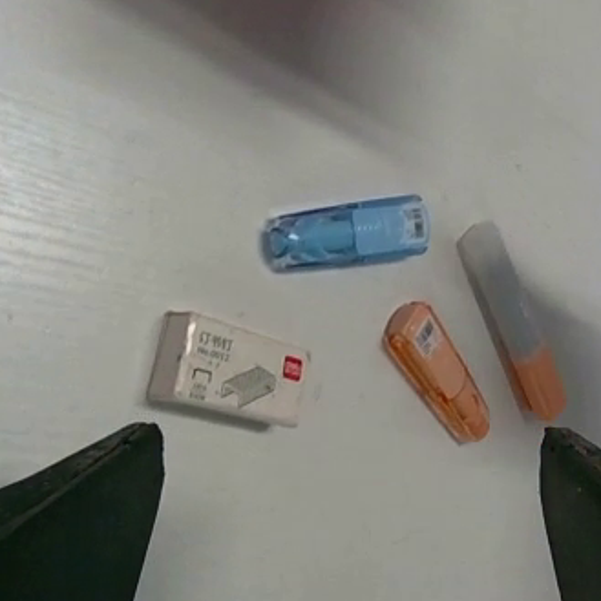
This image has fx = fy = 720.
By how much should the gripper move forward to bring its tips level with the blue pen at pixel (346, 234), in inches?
5.5
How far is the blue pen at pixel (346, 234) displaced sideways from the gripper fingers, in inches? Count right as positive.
-0.3
